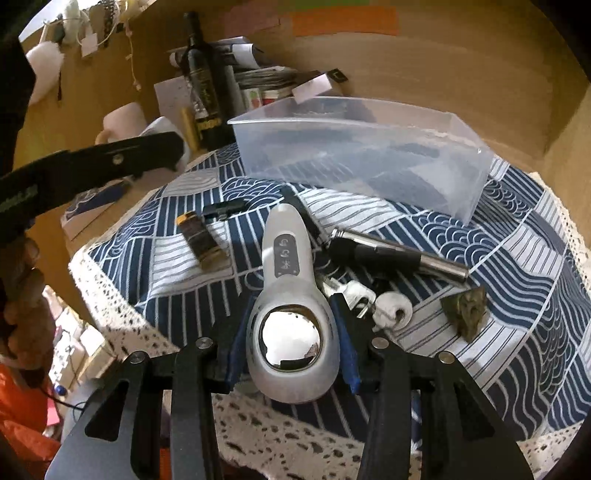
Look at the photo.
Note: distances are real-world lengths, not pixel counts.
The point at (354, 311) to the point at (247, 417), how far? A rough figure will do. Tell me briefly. roughly 0.08m
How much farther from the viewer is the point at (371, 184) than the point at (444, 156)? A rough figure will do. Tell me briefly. About 0.06m.
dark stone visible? Yes
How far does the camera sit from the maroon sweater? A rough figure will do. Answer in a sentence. I'd need a view that shows the maroon sweater, and this one doesn't.
